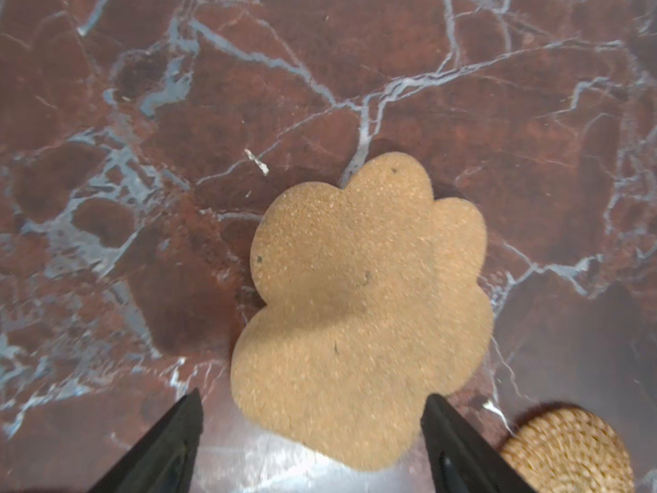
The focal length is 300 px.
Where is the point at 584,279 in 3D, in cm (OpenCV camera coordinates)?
(13.8, 1.7, 16.9)

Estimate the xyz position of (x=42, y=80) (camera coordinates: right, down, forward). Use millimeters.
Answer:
(-99, -53, 96)

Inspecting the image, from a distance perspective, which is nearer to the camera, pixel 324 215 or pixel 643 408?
pixel 324 215

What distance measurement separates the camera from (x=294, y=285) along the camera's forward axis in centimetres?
11.9

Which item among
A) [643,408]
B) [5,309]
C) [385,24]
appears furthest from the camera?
[643,408]

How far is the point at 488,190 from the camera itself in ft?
0.489

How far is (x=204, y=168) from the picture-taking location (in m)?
0.113

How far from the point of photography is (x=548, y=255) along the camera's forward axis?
6.35 inches

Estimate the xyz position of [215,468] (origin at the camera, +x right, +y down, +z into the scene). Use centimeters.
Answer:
(-4.7, 8.5, 12.1)

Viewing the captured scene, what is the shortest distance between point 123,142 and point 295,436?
0.125 m

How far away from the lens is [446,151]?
0.464ft

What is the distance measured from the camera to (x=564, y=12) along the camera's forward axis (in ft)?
0.506

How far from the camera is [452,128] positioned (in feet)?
0.464

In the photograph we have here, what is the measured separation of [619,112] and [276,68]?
185 millimetres

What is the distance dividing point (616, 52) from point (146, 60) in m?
0.229

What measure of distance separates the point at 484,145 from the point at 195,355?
0.514ft

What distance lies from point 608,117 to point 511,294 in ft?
0.344

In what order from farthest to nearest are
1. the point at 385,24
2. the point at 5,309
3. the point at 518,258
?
1. the point at 518,258
2. the point at 385,24
3. the point at 5,309

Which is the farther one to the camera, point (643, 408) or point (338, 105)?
point (643, 408)

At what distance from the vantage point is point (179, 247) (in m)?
0.112

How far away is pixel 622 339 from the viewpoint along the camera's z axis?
180 mm

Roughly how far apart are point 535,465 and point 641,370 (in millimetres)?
88

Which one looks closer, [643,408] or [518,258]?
[518,258]
